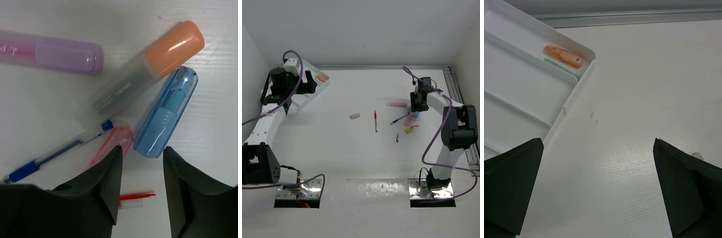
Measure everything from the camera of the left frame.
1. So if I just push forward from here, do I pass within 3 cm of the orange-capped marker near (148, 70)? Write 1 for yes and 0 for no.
0
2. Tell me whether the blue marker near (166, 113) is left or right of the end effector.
right
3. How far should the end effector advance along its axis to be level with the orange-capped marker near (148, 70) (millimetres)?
approx. 44 mm
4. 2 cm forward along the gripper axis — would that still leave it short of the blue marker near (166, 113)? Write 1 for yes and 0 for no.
1
